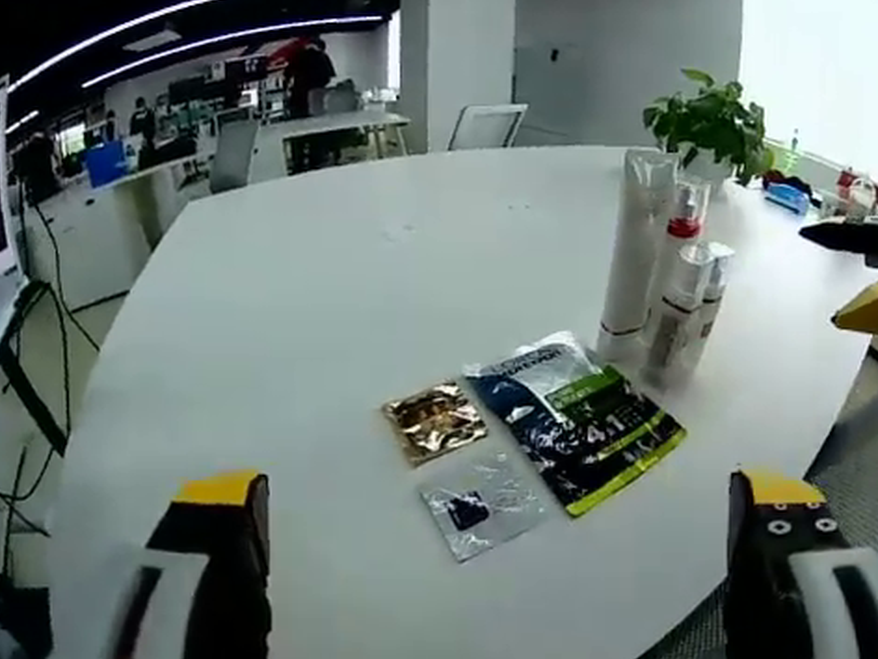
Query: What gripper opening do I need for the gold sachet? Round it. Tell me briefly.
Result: 6 cm wide.
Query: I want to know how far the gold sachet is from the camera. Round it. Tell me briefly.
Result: Estimated at 29 cm.
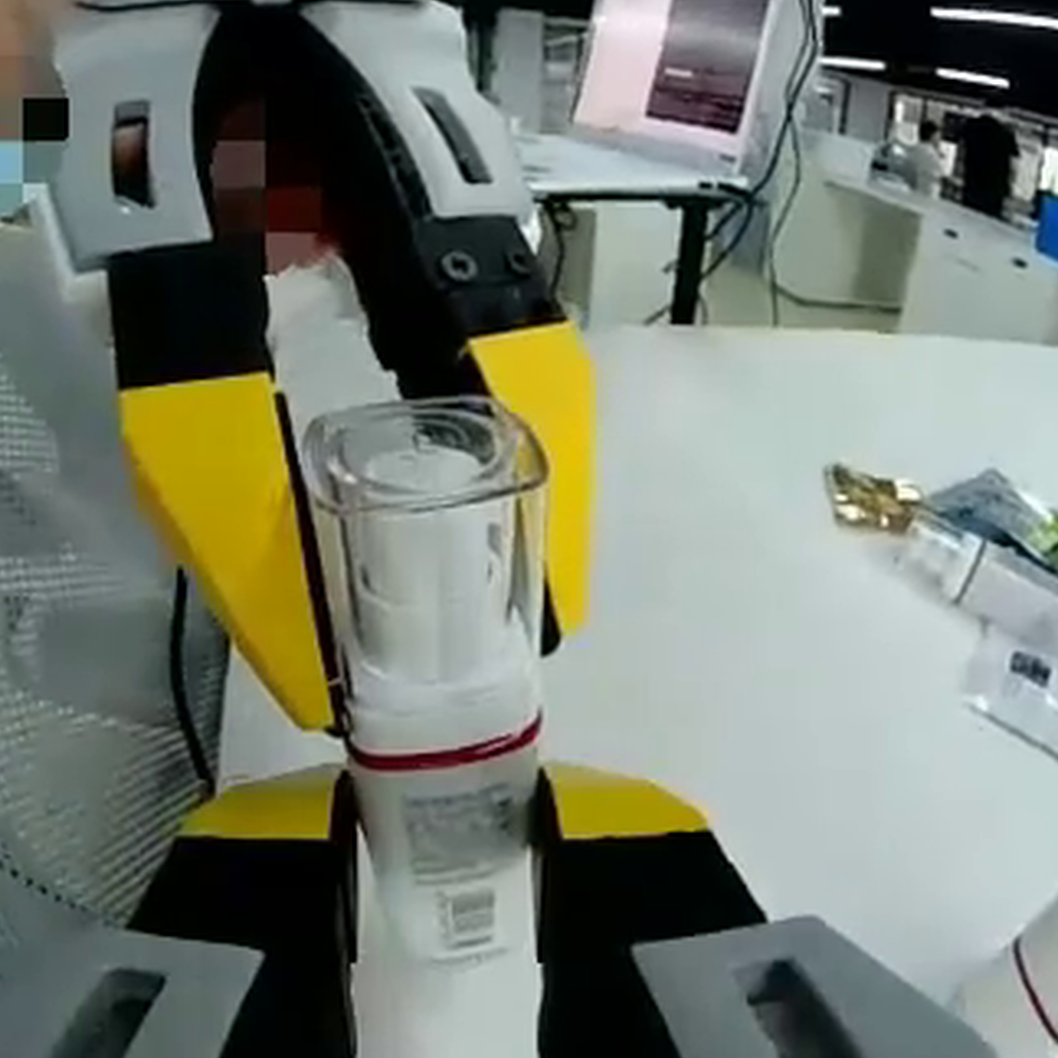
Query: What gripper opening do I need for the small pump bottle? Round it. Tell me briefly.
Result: 3 cm wide.
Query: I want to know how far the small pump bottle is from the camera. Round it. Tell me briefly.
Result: Estimated at 8 cm.
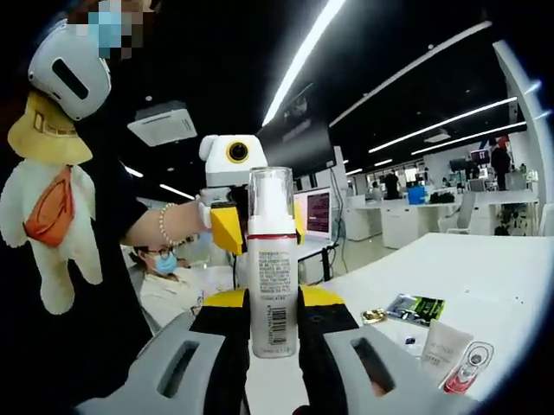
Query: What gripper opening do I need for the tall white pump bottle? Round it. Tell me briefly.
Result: 3 cm wide.
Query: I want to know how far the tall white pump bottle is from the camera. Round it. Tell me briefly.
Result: Estimated at 10 cm.
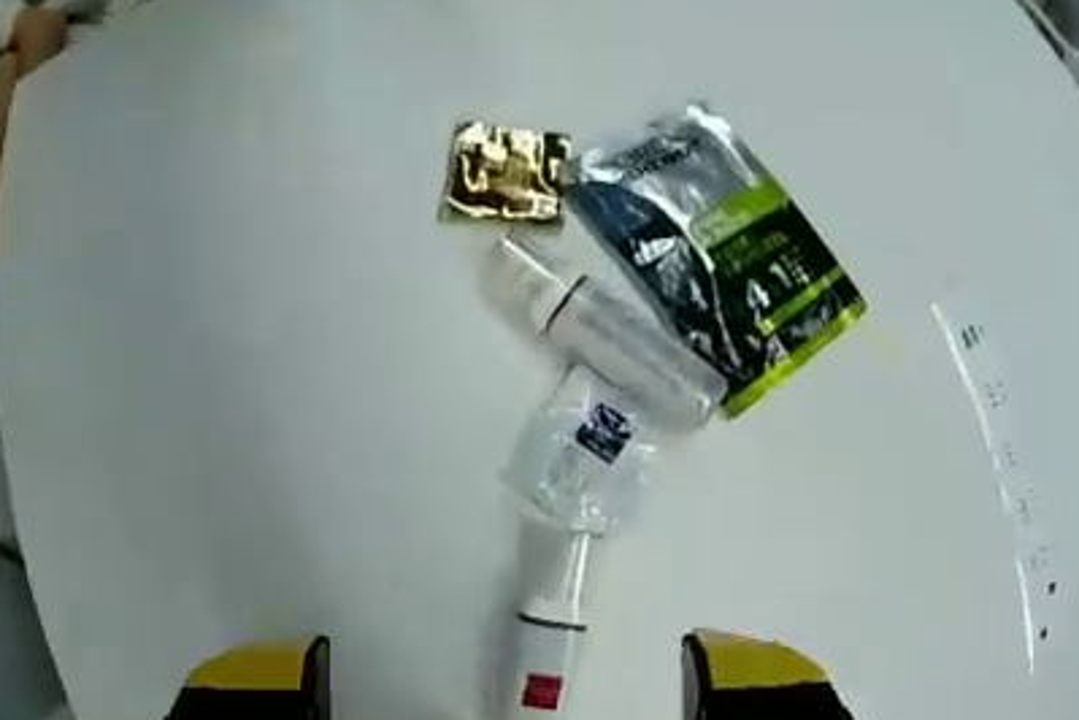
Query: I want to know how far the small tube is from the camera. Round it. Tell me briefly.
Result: Estimated at 21 cm.
